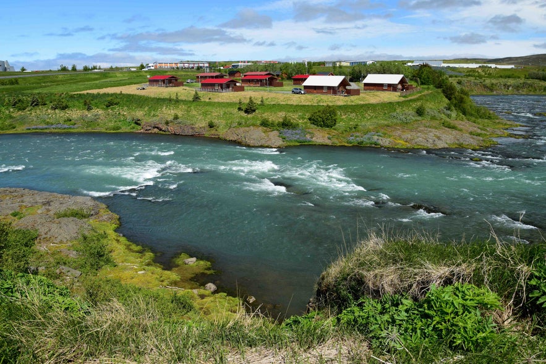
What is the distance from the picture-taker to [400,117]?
77.2 m

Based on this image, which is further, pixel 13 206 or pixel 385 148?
pixel 385 148

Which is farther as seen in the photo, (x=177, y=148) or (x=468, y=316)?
(x=177, y=148)

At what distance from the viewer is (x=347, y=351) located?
429 inches

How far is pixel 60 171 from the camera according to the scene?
51.5 meters

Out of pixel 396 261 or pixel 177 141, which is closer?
pixel 396 261

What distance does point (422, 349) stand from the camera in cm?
973

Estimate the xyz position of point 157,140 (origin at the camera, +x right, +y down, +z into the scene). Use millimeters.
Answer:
(-21707, -7777, 71875)

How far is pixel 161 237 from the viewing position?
107 ft

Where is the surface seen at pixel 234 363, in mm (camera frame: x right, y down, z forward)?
(-1082, 5049, 10633)

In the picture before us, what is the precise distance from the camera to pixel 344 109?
79.4 meters

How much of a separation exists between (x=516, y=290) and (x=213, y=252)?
21499mm

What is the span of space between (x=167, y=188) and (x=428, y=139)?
44777 mm

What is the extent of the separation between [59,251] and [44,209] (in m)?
10.1

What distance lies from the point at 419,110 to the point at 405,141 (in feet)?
58.7

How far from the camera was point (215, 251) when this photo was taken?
98.0 feet

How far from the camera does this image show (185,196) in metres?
41.6

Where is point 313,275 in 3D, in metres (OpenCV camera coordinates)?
(2.75, 6.42, 26.16)

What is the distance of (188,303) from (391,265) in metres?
12.0

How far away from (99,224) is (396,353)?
30.9 metres

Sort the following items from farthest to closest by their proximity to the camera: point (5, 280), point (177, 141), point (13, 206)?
point (177, 141), point (13, 206), point (5, 280)

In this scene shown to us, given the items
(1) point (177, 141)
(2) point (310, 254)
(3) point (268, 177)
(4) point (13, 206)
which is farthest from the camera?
(1) point (177, 141)

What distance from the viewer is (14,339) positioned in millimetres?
10375
